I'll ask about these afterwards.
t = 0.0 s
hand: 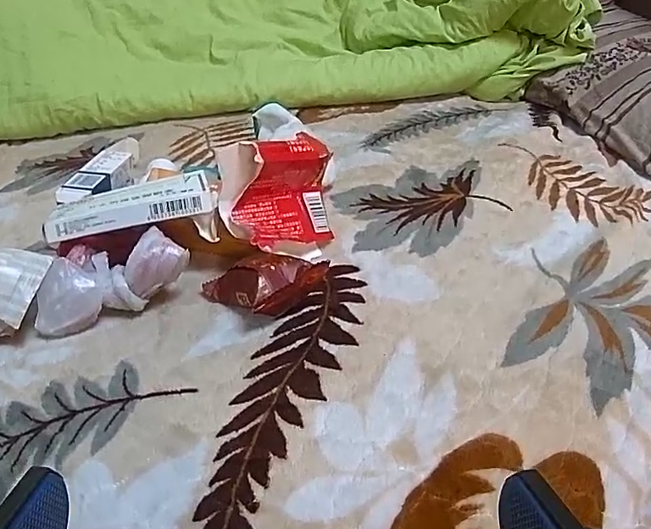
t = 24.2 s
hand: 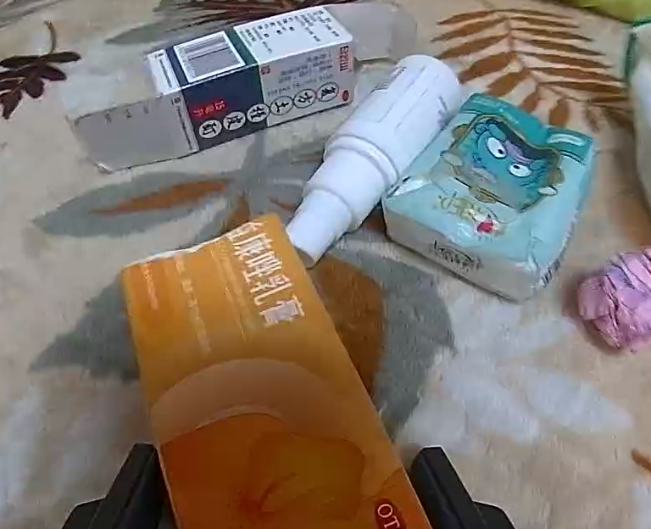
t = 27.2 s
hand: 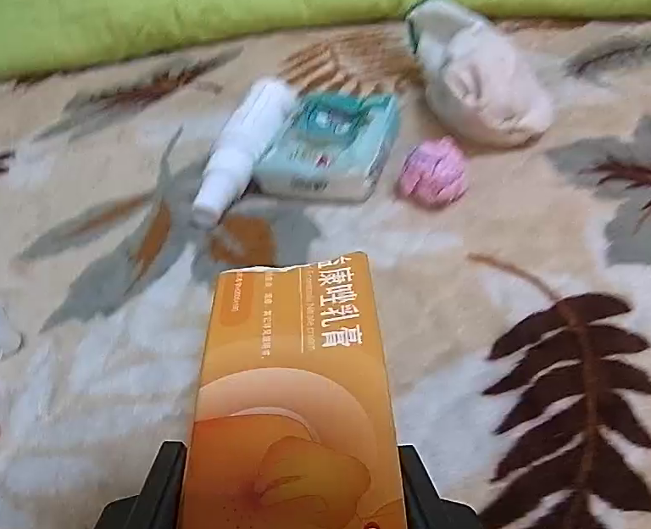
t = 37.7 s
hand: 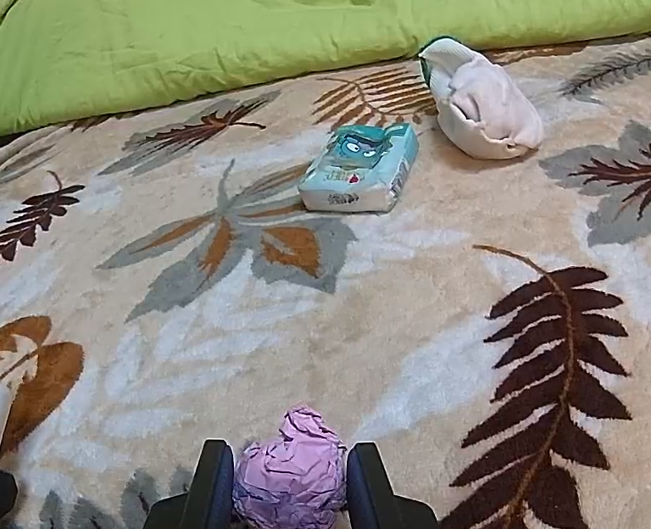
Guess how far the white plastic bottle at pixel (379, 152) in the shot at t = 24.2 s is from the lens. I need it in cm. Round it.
16
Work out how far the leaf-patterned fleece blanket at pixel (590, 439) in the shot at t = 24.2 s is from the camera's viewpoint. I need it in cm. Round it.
12
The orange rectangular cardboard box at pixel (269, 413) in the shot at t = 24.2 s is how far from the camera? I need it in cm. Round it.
10
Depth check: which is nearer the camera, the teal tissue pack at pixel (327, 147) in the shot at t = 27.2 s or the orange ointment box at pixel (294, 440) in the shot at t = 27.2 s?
orange ointment box
